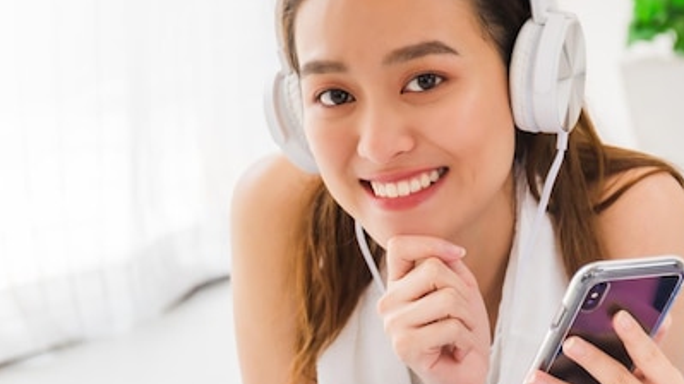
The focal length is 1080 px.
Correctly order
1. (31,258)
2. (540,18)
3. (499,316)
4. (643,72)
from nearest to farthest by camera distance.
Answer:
(540,18) → (499,316) → (31,258) → (643,72)

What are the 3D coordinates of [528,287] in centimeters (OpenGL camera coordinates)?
(19, -9, -108)

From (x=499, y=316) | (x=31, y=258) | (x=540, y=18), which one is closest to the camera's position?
(x=540, y=18)

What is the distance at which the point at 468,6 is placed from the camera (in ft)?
2.93

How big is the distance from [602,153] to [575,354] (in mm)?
437

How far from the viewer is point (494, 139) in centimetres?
90

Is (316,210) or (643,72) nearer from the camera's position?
(316,210)

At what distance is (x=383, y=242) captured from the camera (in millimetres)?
935

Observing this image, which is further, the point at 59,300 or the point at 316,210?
the point at 59,300

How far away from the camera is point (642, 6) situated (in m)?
2.72

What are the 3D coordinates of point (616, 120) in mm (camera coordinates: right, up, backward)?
(842, 219, -3343)

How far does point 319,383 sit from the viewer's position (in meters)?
1.10

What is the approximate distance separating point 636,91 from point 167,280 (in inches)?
53.9

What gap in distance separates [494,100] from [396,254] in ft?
0.52

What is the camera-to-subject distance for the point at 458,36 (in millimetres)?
882

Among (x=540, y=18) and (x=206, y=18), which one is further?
(x=206, y=18)

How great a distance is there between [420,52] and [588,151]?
36 cm

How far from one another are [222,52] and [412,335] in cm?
163

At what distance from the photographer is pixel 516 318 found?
1064 mm

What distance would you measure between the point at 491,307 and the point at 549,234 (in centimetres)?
10

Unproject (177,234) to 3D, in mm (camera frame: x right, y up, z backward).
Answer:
(-351, -90, -2286)

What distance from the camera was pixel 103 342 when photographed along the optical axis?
202 centimetres

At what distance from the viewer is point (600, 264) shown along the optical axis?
73 centimetres
